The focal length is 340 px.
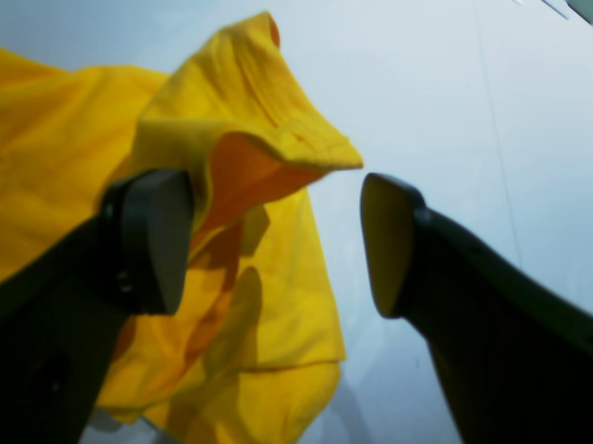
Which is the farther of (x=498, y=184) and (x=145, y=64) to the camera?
(x=498, y=184)

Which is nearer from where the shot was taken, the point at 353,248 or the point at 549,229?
the point at 353,248

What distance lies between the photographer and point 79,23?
0.230m

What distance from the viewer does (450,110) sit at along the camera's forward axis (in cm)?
37.4

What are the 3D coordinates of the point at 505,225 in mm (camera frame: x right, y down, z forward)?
(210, 3, 356)

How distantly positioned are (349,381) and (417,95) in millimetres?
284

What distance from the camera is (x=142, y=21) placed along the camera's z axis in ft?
0.834

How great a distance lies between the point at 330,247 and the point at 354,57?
0.194 metres

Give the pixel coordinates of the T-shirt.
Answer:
[248,123]

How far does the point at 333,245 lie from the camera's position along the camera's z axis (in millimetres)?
268

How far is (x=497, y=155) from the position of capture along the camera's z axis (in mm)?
385

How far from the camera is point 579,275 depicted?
0.382 m

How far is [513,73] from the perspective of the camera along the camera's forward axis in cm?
45.9

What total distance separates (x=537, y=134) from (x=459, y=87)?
0.126 m

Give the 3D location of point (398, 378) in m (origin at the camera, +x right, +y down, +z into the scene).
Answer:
(0.075, 0.116, 0.255)

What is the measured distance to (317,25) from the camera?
326 mm

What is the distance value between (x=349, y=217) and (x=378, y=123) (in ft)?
0.338
